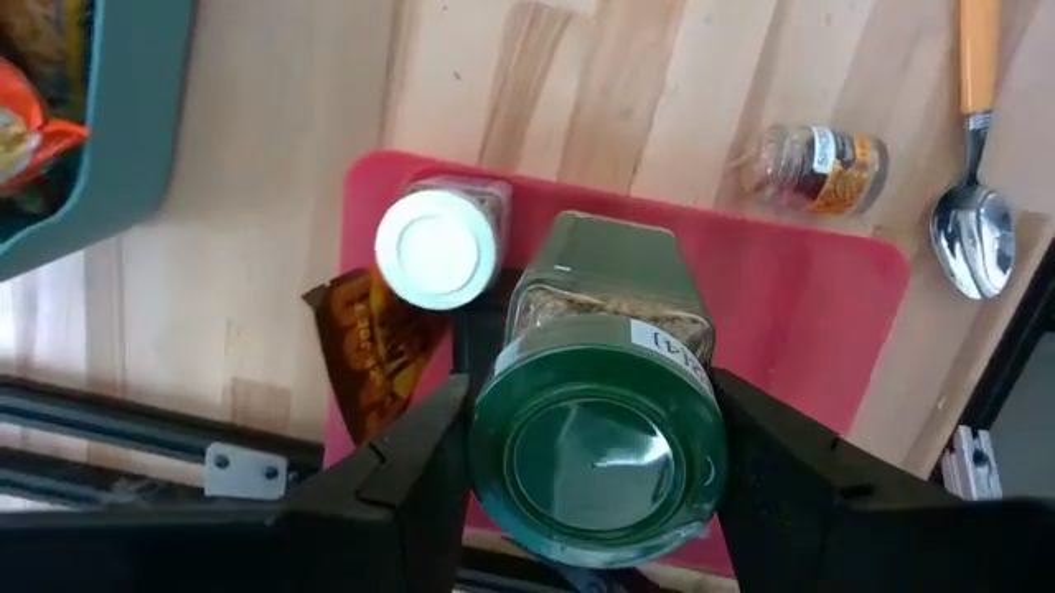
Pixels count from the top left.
If the camera's axes are x forward, y left, z up, what are the coordinates of the brown packet relative to the camera, in mm?
(226, 64, -14)
